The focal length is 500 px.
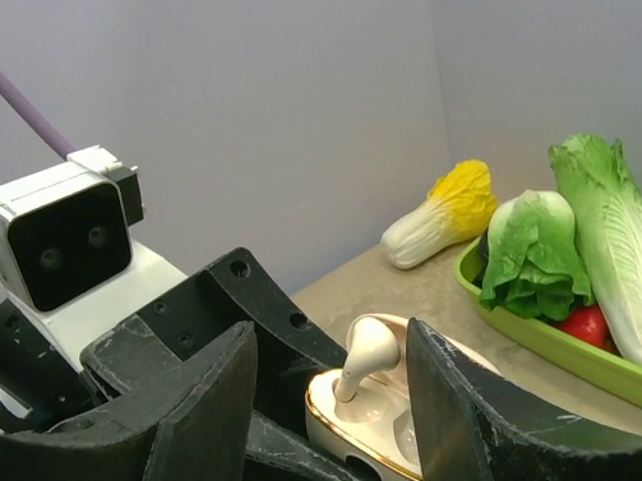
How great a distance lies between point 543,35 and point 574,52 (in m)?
0.054

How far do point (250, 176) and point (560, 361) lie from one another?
0.500 metres

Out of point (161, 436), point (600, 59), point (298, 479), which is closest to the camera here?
point (161, 436)

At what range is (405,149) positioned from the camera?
91.5 cm

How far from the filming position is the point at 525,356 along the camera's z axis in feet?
1.947

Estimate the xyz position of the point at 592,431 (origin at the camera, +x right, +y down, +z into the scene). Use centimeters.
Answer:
(3.6, 2.5, 6.4)

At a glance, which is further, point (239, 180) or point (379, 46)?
point (379, 46)

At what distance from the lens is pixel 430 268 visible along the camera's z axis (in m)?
0.798

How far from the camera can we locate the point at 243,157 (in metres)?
0.764

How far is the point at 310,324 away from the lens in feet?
0.627

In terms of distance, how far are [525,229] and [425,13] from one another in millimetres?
488

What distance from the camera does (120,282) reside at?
19.7cm

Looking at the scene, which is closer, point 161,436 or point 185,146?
point 161,436

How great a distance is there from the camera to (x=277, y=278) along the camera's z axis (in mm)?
863

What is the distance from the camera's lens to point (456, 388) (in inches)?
3.50

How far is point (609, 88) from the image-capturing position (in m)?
0.644

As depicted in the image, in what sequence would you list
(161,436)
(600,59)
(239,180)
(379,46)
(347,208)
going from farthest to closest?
(347,208), (379,46), (239,180), (600,59), (161,436)

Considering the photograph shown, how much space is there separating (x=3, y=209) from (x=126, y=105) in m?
0.547

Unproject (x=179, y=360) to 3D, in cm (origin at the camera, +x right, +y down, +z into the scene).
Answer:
(-4.7, 4.0, 16.6)

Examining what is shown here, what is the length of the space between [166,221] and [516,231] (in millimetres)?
477

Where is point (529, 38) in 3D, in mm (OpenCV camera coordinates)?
(294, -285, 715)

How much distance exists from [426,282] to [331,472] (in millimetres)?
652

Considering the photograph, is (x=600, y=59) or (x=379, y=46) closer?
(x=600, y=59)
